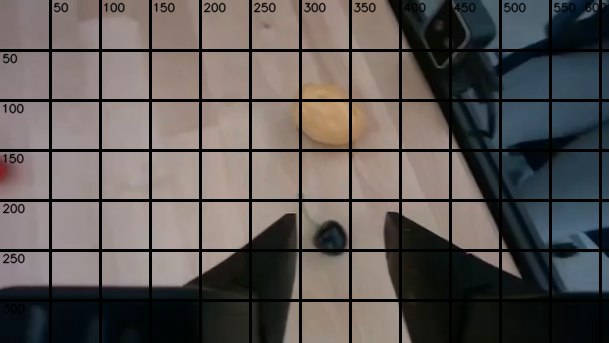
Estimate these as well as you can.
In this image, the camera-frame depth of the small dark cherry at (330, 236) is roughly 220 millimeters.
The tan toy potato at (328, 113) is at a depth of 227 millimeters.
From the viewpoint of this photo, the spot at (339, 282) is 224 millimeters away.
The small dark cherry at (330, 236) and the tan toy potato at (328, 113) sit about 89 millimeters from each other.
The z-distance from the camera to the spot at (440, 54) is 268 millimeters.
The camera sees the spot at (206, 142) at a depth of 246 millimeters.
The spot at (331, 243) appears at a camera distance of 219 millimeters.
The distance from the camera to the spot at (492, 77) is 242 millimeters.
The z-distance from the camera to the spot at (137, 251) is 217 millimeters.
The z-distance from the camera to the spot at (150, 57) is 265 millimeters.
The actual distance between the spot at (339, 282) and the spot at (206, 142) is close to 149 millimeters.
